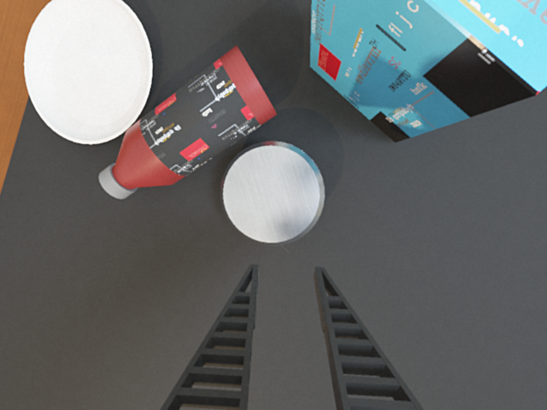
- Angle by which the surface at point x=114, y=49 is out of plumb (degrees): 90
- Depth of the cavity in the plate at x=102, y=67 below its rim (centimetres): 1.1
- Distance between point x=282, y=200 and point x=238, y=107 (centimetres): 7.6
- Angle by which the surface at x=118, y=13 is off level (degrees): 31
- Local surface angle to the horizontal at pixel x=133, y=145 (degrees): 10
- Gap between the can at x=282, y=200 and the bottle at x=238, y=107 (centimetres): 1.0
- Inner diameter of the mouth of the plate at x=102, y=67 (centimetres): 13.2
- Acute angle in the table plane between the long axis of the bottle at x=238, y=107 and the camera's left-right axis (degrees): 31
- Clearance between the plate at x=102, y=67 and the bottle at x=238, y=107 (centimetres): 1.7
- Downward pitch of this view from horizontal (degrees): 80
